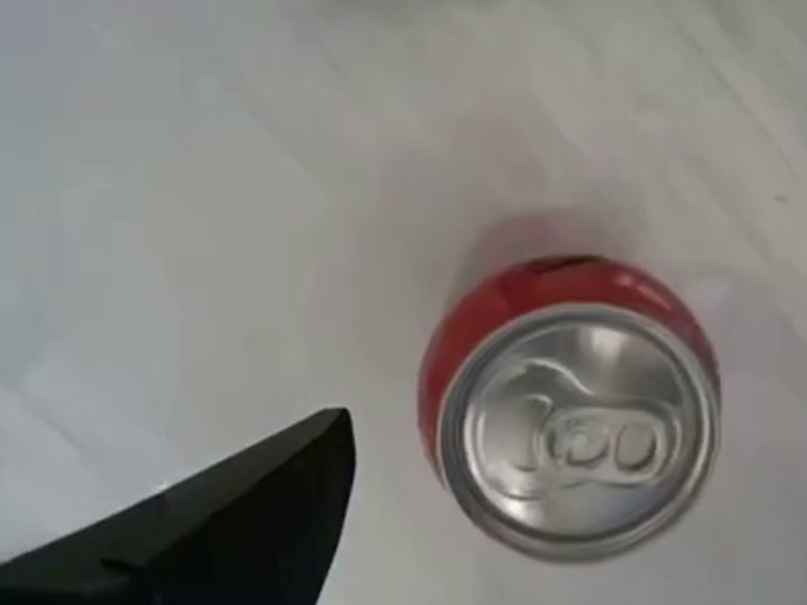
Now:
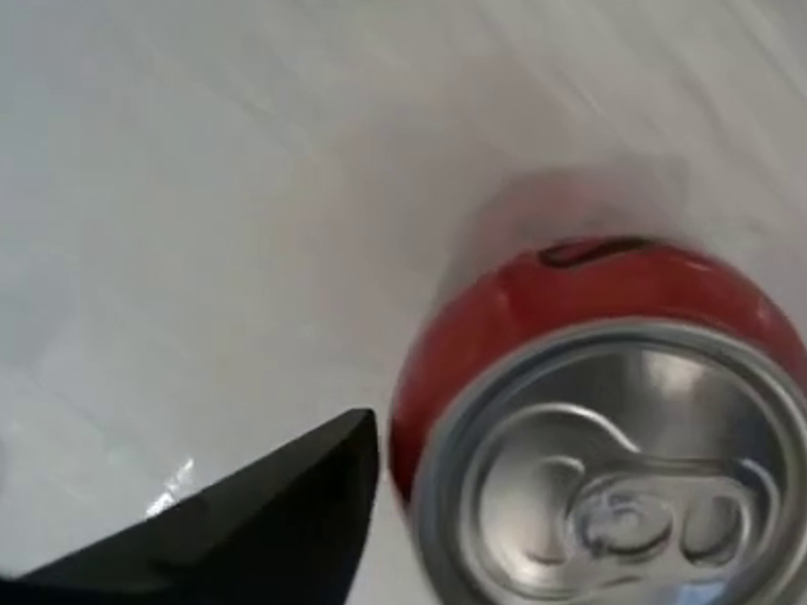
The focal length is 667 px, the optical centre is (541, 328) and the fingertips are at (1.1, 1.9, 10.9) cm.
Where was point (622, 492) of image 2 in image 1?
[576, 420]
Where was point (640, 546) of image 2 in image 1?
[589, 459]
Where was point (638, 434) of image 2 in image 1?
[587, 381]
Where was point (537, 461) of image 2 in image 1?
[520, 398]
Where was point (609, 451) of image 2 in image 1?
[568, 391]
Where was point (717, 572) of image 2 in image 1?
[642, 479]
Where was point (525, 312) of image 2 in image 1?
[512, 301]
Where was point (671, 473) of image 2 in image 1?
[608, 408]
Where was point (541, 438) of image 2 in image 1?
[523, 383]
